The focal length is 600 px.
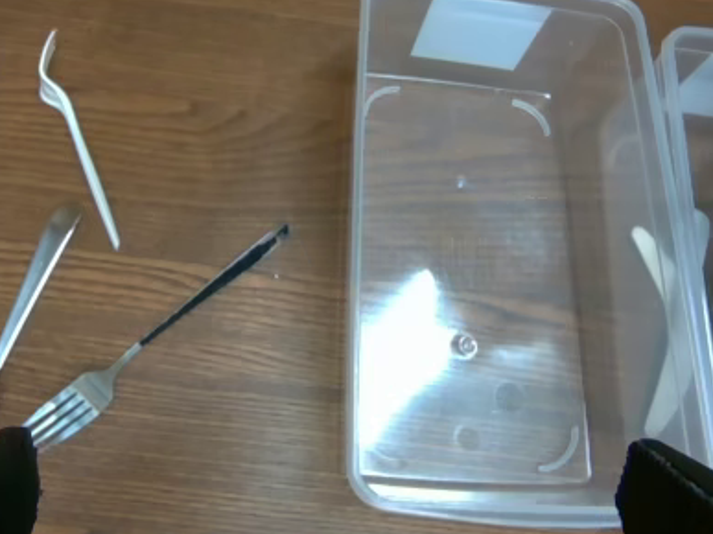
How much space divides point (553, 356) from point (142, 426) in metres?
0.268

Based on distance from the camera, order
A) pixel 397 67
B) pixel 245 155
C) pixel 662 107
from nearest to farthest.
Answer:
pixel 662 107, pixel 245 155, pixel 397 67

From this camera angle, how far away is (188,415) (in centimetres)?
35.8

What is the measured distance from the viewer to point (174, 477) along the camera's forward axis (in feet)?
1.134

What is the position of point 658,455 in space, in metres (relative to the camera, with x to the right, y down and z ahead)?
(0.043, 0.027, 0.088)

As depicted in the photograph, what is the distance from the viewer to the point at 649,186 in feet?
1.183

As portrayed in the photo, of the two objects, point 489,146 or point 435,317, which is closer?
point 435,317

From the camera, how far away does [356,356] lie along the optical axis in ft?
1.231

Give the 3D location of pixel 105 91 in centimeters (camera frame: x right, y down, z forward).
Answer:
(-17.9, -12.6, 41.4)

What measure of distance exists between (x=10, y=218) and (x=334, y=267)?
21.3 centimetres

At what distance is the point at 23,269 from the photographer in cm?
36.6

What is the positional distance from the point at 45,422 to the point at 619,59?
0.425 m

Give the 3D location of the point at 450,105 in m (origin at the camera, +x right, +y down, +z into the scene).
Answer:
(0.072, -0.124, 0.459)

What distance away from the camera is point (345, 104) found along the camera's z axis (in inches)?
17.50

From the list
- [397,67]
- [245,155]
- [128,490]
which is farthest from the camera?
[397,67]

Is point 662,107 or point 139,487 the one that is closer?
point 139,487

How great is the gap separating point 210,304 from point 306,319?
0.062 m

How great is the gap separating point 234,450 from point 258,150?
0.202m

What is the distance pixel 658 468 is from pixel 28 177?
1.330 ft

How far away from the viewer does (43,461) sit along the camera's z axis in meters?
0.336

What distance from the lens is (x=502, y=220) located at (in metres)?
0.436

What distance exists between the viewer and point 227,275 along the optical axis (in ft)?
1.274

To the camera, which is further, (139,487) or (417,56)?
(417,56)
